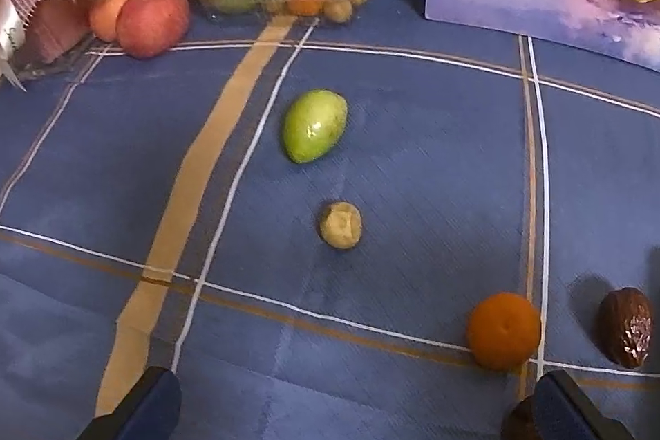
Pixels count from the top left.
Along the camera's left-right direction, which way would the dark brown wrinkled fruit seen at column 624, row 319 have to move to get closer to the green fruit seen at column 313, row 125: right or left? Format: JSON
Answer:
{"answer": "left"}
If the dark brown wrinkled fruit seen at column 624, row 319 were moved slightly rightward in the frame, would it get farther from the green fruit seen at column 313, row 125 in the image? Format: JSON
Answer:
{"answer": "yes"}
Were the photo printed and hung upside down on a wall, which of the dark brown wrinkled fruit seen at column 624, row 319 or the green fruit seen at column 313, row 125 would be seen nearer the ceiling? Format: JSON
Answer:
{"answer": "the dark brown wrinkled fruit"}
